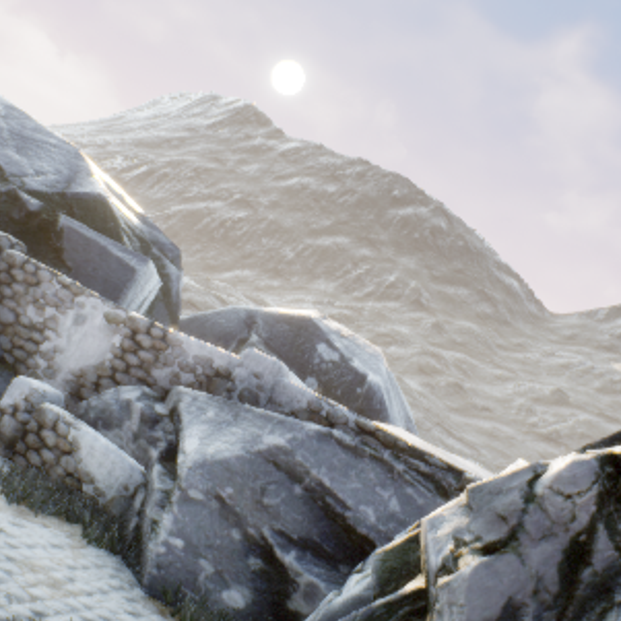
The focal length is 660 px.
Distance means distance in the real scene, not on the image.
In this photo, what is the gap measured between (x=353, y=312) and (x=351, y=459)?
6319 centimetres

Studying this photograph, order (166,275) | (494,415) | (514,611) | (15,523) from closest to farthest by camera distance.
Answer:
(514,611)
(15,523)
(166,275)
(494,415)

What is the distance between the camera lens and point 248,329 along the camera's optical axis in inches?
864

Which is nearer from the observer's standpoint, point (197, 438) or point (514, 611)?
point (514, 611)

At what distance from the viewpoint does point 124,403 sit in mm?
11154

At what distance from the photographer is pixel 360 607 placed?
7149 mm

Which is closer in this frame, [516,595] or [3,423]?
[516,595]

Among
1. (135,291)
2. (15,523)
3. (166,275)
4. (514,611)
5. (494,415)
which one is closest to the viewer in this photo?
(514,611)

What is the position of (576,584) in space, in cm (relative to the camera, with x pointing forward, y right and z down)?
(555, 212, 215)

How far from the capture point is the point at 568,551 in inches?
225

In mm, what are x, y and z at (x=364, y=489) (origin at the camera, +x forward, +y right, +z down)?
(9377, 736, 2391)

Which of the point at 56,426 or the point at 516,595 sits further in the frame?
the point at 56,426

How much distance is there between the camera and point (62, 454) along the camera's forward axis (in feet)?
35.3

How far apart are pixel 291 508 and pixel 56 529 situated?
307 centimetres

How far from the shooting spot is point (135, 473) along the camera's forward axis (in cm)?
1025

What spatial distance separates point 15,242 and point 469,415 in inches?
1797

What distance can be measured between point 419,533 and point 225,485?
9.38 ft

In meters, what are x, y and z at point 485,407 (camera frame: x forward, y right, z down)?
(57.39, 14.93, 7.93)

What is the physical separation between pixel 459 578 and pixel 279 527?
3647 mm

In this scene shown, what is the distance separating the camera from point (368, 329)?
219 ft

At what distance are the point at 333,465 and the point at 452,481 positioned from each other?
6.00 feet

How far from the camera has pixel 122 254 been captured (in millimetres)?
15968

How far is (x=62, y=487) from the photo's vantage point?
33.2ft
